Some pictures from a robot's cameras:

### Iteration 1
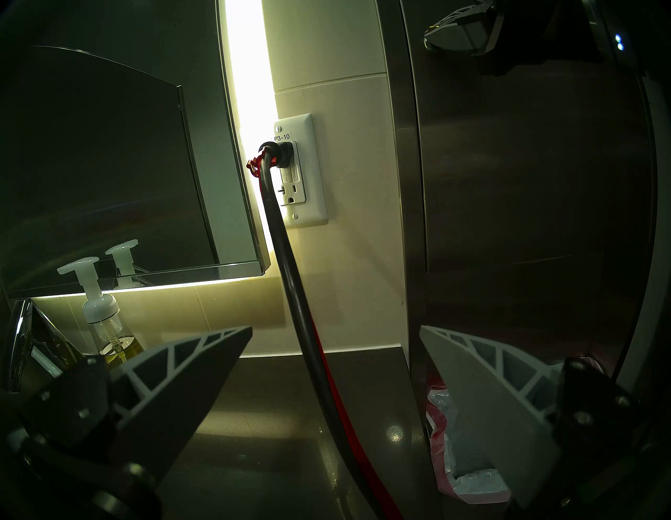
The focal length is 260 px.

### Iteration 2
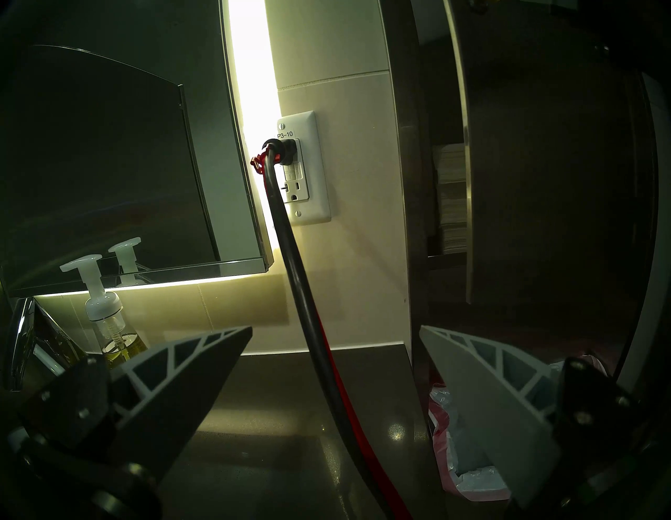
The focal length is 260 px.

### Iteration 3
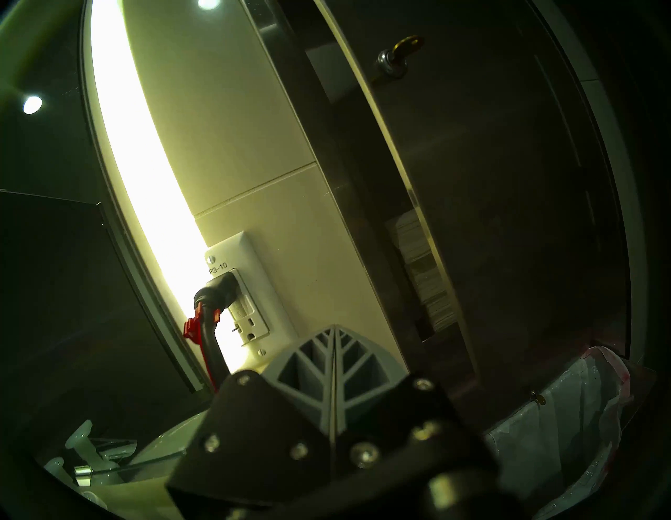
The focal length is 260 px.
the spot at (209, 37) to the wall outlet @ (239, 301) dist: 257 millimetres
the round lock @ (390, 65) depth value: 155 millimetres
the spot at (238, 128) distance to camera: 217 millimetres

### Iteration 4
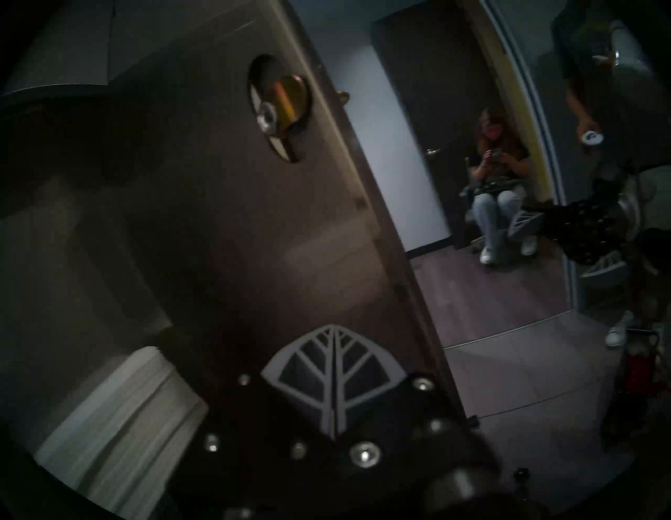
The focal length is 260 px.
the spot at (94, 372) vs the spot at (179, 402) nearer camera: the spot at (94, 372)
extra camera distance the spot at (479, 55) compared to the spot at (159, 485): 1942 millimetres
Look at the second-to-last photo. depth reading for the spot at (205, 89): 209 millimetres
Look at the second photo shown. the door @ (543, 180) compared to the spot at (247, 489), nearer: the spot at (247, 489)
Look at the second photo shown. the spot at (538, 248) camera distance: 295 millimetres
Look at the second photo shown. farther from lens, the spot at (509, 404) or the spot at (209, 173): the spot at (209, 173)
